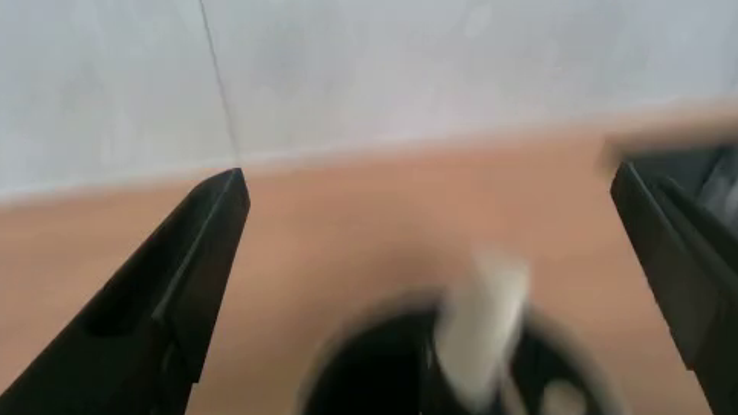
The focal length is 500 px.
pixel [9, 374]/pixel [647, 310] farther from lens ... Pixel [647, 310].
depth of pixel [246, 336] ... 48 cm.
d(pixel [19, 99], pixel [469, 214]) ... 56 cm.
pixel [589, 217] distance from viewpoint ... 65 cm.
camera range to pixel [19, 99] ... 60 cm.
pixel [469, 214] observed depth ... 64 cm.
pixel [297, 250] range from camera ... 57 cm.
